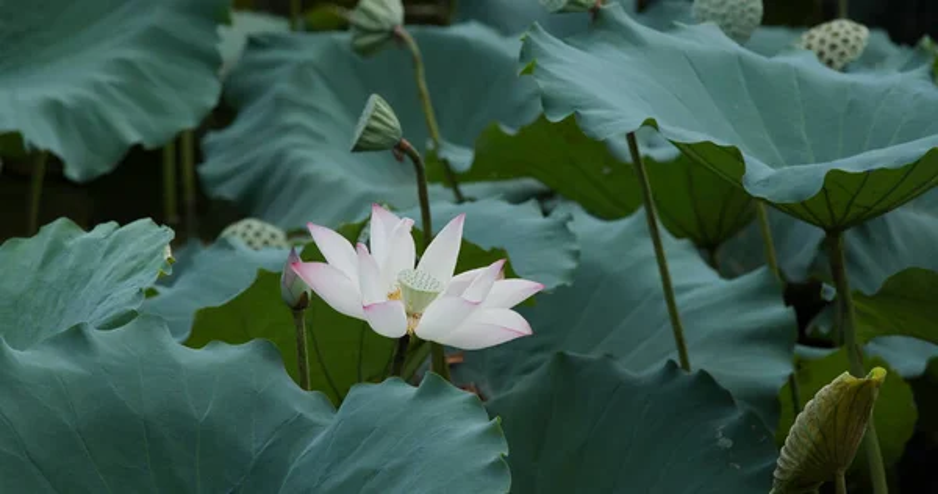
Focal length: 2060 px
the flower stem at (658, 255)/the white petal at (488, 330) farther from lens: The flower stem
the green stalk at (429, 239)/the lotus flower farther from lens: The green stalk
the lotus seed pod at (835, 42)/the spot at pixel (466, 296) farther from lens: The lotus seed pod at (835, 42)
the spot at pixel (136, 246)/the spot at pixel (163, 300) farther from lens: The spot at pixel (163, 300)
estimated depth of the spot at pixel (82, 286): 1.77 metres
